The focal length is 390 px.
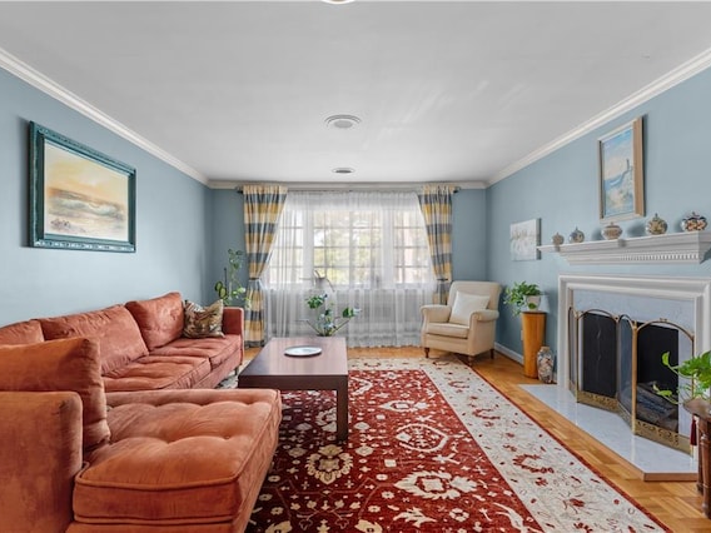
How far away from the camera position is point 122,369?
9.13 ft

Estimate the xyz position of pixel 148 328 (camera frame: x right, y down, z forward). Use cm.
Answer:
(-183, 55, 340)

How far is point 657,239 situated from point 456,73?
66.2 inches

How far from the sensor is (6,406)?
1292mm

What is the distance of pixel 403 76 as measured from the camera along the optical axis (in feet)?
8.50

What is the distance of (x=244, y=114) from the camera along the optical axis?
3198 mm

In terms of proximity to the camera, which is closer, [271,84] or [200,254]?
[271,84]

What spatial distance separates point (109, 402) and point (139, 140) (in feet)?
9.05

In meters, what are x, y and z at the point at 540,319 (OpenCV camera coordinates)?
(1.96, 0.57, 4.18)

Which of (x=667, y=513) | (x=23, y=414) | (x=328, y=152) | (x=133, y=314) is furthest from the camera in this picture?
(x=328, y=152)

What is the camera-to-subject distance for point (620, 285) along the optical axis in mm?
3023

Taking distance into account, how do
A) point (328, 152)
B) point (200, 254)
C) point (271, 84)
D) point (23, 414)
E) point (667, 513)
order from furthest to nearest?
point (200, 254)
point (328, 152)
point (271, 84)
point (667, 513)
point (23, 414)

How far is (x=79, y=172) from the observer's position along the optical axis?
9.80 ft

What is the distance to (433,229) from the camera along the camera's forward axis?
19.2 feet

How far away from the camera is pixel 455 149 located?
4.25m

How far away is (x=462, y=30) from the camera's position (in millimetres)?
2077

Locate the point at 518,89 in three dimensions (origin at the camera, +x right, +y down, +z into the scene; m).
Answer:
(1.16, -1.26, 2.79)

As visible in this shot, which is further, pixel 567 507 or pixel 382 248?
pixel 382 248

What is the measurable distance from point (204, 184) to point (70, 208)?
285cm

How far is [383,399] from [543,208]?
2.74 meters

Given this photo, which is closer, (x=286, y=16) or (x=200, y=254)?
(x=286, y=16)

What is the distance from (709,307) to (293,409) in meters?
2.92

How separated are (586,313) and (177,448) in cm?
341
